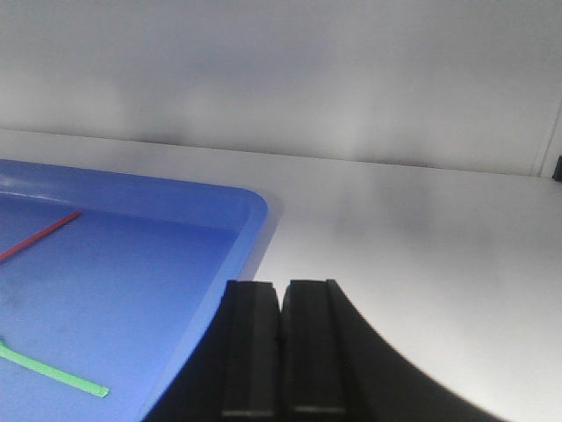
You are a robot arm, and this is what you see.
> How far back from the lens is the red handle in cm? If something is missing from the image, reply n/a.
37.6 centimeters
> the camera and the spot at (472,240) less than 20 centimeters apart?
nope
